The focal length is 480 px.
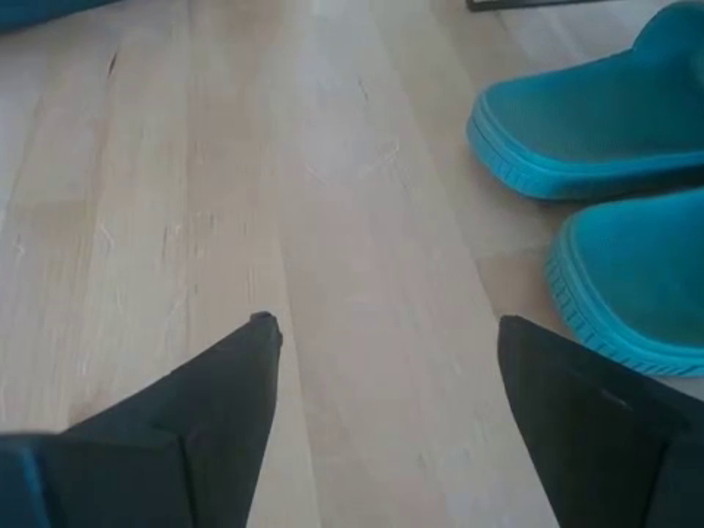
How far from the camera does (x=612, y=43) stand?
1.141ft

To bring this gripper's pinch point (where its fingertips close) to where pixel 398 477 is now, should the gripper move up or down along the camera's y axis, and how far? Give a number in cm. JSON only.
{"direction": "down", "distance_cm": 6.4}

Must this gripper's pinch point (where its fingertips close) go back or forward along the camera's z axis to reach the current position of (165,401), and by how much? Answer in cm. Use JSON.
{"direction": "back", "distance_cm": 4.3}

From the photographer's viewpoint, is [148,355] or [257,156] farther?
[257,156]

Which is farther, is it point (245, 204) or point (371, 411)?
point (245, 204)

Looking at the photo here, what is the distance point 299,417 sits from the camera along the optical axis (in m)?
0.194

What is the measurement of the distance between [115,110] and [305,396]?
0.221m

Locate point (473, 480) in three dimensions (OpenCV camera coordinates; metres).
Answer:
(0.047, 0.083, 0.183)

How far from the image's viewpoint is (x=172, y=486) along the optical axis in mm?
56

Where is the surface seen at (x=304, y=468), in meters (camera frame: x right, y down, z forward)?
(-0.018, 0.079, 0.184)

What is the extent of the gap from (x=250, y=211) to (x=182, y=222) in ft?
0.115

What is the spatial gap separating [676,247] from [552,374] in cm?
17.3

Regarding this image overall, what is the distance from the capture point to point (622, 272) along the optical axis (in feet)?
0.660

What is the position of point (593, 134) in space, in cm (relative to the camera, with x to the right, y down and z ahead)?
(12.8, -6.9, 25.0)

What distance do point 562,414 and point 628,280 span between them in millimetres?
146

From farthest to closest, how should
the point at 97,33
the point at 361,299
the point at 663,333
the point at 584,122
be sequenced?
the point at 97,33 → the point at 584,122 → the point at 361,299 → the point at 663,333

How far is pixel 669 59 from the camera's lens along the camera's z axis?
287 millimetres

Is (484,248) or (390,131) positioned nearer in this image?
(484,248)

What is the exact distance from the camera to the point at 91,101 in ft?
0.984

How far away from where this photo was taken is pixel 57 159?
0.271m

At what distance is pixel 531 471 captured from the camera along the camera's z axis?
185mm

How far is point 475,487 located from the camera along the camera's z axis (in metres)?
0.181

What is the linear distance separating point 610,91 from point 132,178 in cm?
27.6

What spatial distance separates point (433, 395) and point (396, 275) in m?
0.061

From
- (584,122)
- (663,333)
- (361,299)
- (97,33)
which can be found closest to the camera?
(663,333)

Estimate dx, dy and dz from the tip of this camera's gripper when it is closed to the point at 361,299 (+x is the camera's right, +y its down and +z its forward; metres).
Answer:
(-0.007, -0.002, 0.116)

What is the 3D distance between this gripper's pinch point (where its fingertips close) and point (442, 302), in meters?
0.120
